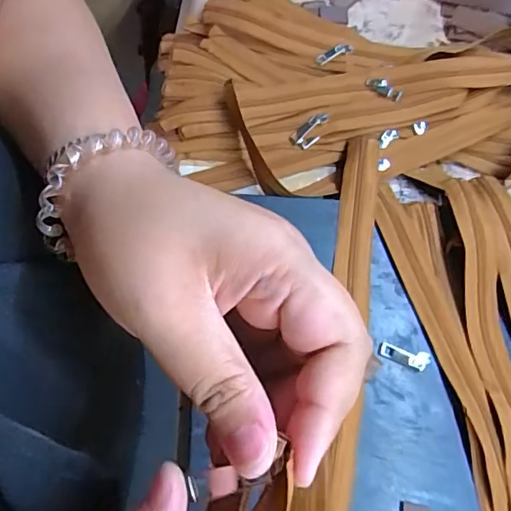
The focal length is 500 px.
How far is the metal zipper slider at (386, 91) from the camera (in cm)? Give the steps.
Edge pixels: (370, 79), (399, 99)
Actual size ≈ 3.4 cm
Apparent size = sqrt((399 - 370)^2 + (99 - 79)^2) = 35 px
Depth = focal length * actual size / apparent size = 500 * 3.4 / 35 = 48.6 cm
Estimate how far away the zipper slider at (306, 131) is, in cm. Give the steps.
Edge pixels: (291, 143), (328, 114)
Actual size ≈ 4.4 cm
Apparent size = sqrt((328 - 291)^2 + (143 - 114)^2) = 47 px
Depth = focal length * actual size / apparent size = 500 * 4.4 / 47 = 46.8 cm
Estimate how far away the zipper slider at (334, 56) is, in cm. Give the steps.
Edge pixels: (316, 63), (350, 45)
Actual size ≈ 3.9 cm
Apparent size = sqrt((350 - 316)^2 + (63 - 45)^2) = 38 px
Depth = focal length * actual size / apparent size = 500 * 3.9 / 38 = 51.3 cm
